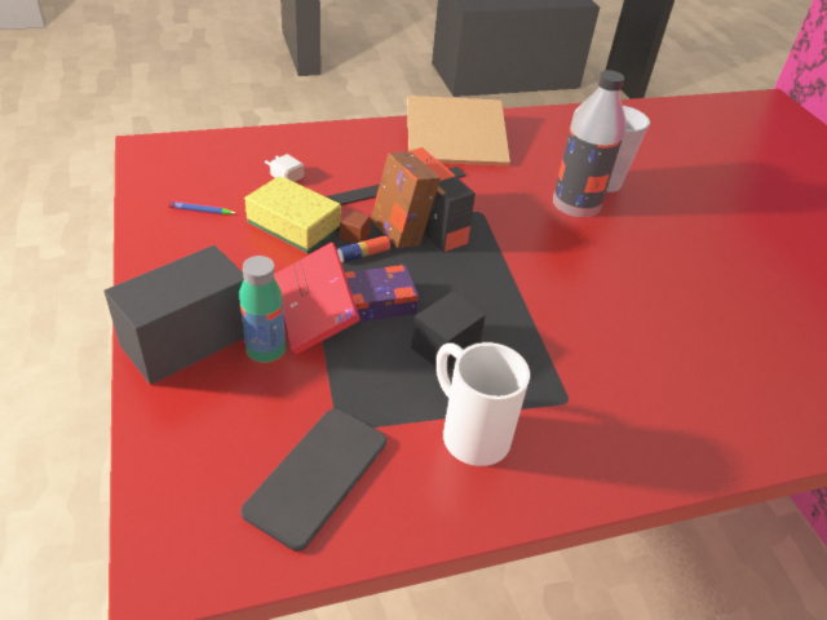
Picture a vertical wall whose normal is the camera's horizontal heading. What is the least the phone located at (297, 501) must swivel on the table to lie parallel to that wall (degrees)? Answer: 59
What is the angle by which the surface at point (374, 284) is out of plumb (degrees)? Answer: 90
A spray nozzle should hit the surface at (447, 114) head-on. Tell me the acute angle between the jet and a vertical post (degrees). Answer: 13
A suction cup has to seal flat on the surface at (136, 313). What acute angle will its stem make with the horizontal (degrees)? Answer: 90
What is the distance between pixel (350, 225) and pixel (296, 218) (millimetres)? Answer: 68
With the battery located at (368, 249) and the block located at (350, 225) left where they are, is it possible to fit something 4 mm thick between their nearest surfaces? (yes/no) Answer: Yes
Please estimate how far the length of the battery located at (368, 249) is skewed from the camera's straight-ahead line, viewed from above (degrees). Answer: 58
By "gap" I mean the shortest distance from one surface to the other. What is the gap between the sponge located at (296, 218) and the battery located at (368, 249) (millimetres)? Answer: 31
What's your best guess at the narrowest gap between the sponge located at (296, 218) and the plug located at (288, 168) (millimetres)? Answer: 33
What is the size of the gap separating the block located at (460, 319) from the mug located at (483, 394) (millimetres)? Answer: 28
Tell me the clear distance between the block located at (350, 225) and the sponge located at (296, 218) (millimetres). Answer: 8
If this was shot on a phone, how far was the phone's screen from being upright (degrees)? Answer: 43
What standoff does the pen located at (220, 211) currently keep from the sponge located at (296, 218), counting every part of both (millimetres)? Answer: 22
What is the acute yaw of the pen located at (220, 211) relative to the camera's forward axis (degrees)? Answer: 88
